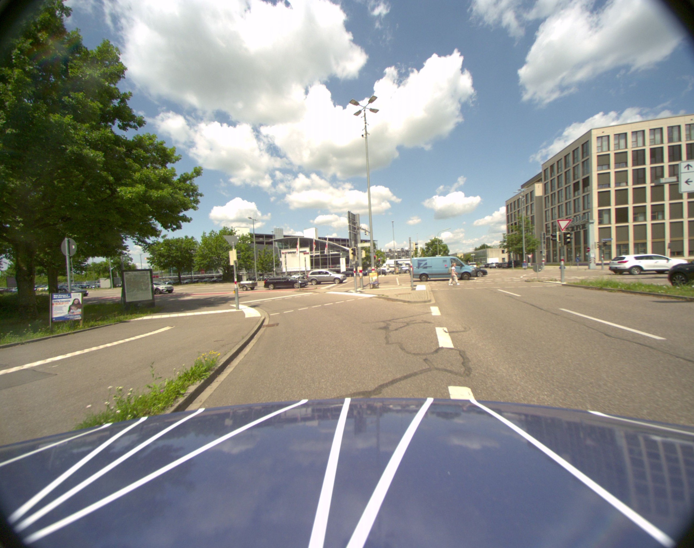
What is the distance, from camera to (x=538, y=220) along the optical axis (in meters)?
68.2

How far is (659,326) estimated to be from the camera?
549 centimetres

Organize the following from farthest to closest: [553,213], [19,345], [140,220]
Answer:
[553,213]
[140,220]
[19,345]

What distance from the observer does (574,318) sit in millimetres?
6660

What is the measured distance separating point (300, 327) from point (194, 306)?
37.6 ft

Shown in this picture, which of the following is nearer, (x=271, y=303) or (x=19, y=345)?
(x=19, y=345)

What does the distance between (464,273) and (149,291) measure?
77.9 feet

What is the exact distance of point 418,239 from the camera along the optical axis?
54.8 meters

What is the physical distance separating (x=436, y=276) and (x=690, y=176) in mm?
15281

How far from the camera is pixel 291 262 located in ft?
232

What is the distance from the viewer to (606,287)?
418 inches

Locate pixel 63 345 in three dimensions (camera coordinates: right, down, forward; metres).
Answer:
(-7.64, 1.84, 6.54)

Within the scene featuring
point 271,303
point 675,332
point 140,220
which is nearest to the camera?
point 675,332

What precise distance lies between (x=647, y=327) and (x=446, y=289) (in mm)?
11015

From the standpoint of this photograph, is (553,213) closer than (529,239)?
No

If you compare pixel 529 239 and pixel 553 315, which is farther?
pixel 529 239

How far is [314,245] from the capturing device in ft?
163

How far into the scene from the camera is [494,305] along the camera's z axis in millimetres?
9359

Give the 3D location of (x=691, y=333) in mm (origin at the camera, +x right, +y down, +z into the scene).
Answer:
(6890, 1137, 4889)

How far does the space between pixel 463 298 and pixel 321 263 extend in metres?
62.0

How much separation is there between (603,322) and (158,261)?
65.8 m

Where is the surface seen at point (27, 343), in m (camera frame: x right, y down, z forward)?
(-8.46, 1.75, 6.43)

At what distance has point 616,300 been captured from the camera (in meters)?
9.05
